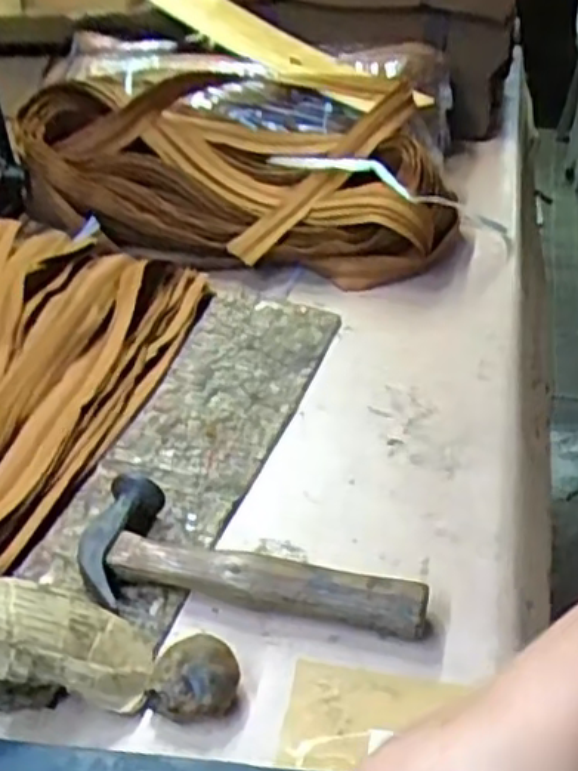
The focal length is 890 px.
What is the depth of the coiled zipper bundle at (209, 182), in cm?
81.0
